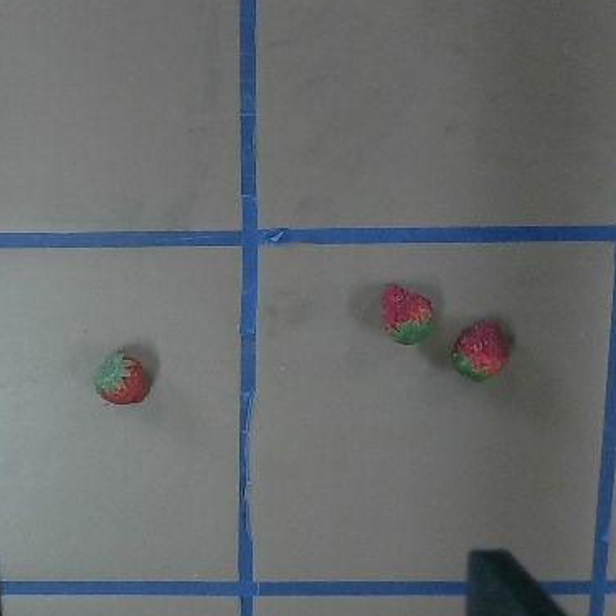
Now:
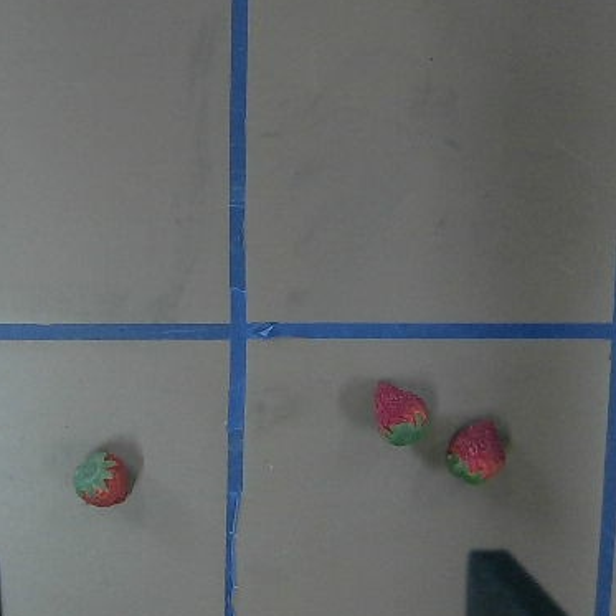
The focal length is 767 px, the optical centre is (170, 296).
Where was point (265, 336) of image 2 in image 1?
[275, 241]
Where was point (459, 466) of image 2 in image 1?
[464, 363]
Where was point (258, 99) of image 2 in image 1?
[268, 9]
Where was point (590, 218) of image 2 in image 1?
[595, 122]
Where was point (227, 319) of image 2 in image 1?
[239, 226]
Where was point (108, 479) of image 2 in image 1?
[126, 378]
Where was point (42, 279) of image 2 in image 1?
[60, 189]
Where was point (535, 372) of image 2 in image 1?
[540, 274]
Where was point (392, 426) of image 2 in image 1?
[398, 325]
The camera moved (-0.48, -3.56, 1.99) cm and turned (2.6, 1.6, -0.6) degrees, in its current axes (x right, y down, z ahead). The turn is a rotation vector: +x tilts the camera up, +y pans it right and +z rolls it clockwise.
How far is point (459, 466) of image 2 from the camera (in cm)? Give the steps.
In image 1: (464, 363)
Lens distortion: small
With the camera's turn undone = (464, 363) rotated by (-2.6, -1.6, 0.6) degrees = (440, 400)
Parallax in y = 400 - 466 = -66 px
Pixels from centre = 400 - 296 = 104 px
Depth = (focal length * move down - pixels from centre * move ahead) / parallax = (767 * (-3.56) - 104 * 1.99) / (-66) = (-2730.52 - 206.96) / (-66) = -2937.48 / (-66) = 44.5 cm
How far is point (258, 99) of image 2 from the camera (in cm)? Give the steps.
In image 1: (268, 9)
Lens distortion: small
With the camera's turn undone = (268, 9) rotated by (-2.6, -1.6, 0.6) degrees = (248, 50)
Parallax in y = 50 - 99 = -49 px
Pixels from centre = 50 - 296 = -246 px
Depth = (focal length * move down - pixels from centre * move ahead) / parallax = (767 * (-3.56) - (-246) * 1.99) / (-49) = (-2730.52 - (-489.54)) / (-49) = -2240.98 / (-49) = 45.7 cm
